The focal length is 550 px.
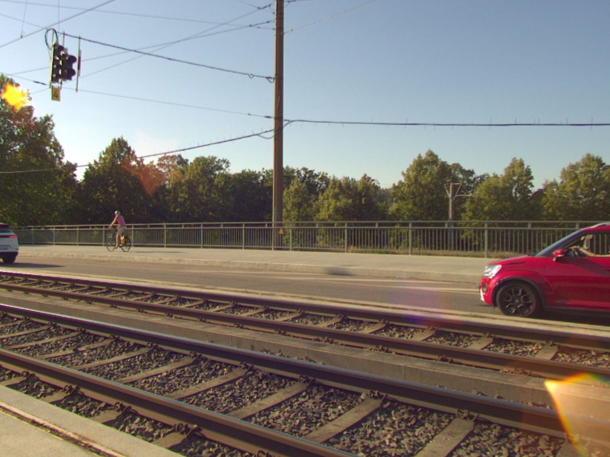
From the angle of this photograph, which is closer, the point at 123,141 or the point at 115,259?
the point at 115,259

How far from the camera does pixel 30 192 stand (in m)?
46.2

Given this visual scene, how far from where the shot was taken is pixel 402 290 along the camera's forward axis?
13173 millimetres

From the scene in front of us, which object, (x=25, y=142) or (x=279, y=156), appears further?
(x=25, y=142)

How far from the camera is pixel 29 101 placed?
150 ft

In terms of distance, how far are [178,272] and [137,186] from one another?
45941 millimetres

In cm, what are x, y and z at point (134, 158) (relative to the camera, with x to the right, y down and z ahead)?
(-1994, -789, 6199)

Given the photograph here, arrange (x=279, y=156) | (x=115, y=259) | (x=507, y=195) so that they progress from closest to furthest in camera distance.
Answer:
1. (x=115, y=259)
2. (x=279, y=156)
3. (x=507, y=195)

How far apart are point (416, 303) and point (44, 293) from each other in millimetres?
7098

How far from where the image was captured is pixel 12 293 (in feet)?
33.5

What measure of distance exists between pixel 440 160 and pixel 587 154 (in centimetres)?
1819

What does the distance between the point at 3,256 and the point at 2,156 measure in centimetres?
2620

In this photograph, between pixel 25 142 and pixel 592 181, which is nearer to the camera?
pixel 25 142

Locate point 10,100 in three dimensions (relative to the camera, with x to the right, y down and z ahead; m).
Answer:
(-25.06, -10.64, 43.35)

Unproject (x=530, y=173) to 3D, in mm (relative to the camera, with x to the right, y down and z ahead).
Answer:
(25720, -6373, 68924)

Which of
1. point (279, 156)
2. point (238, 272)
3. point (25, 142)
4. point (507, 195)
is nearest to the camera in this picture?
point (238, 272)

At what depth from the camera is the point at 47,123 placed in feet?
153

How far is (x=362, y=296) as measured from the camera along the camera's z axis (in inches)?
464

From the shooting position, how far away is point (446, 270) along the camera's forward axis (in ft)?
52.5

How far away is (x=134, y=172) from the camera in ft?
208

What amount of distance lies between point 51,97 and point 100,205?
47658 mm

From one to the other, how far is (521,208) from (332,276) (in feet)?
184

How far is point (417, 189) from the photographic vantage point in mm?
67289
